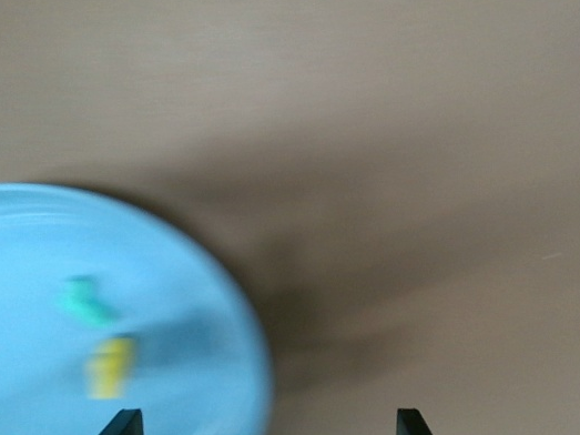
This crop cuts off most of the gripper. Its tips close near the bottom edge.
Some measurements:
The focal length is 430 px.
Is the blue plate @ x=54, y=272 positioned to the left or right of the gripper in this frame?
left
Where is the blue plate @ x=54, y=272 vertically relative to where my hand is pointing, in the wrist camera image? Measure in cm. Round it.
5 cm up
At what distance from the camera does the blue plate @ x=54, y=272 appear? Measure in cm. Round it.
about 20 cm
